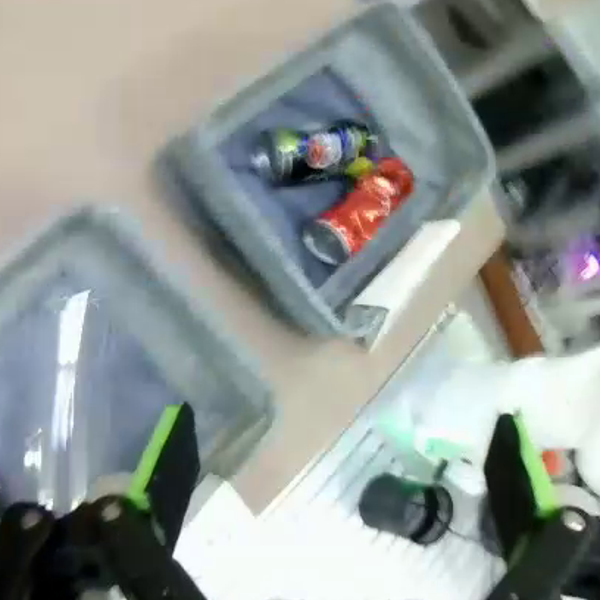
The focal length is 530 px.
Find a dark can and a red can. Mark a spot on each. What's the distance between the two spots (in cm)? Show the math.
Dark can: pixel (288, 155), depth ≈ 46.8 cm
Red can: pixel (347, 227), depth ≈ 49.1 cm
Difference across the image ≈ 8.3 cm
Depth difference = 49.1 - 46.8 = 2.3 cm
Straight-line distance = sqrt(difference across the image^2 + depth difference^2) = sqrt(8.3^2 + 2.3^2) = 8.6 cm
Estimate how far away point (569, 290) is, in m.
1.91
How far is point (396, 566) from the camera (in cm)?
70.3
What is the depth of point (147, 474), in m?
0.11
